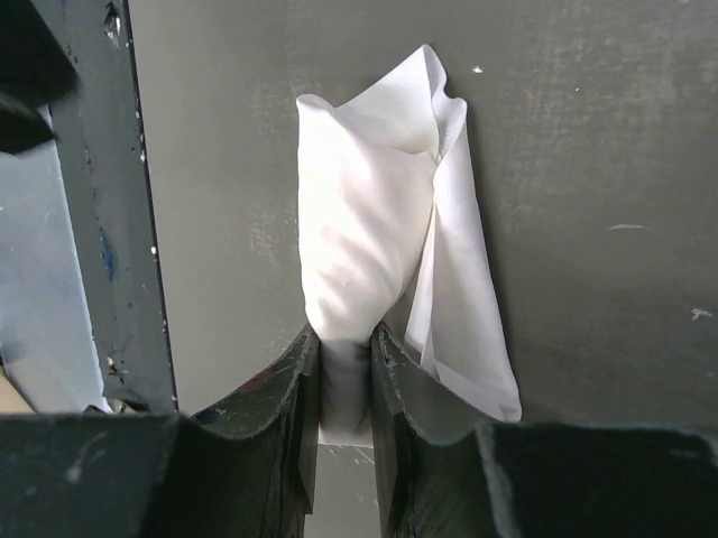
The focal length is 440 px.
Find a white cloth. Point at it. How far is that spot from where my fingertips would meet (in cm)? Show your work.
Where the fingertips would meet: pixel (347, 332), depth ~ 14.9 cm
White cloth: pixel (393, 251), depth ~ 12.0 cm
Ahead = object depth - fingertip depth = 12.0 - 14.9 = -2.9 cm
Right of the fingertips ~ 1.3 cm
Down from the fingertips ~ -2.6 cm
Distance = sqrt(ahead**2 + right**2 + down**2) = sqrt((-2.9)**2 + 1.3**2 + (-2.6)**2) = 4.1 cm
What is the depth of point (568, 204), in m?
0.11
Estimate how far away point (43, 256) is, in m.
0.39
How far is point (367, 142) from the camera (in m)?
0.11
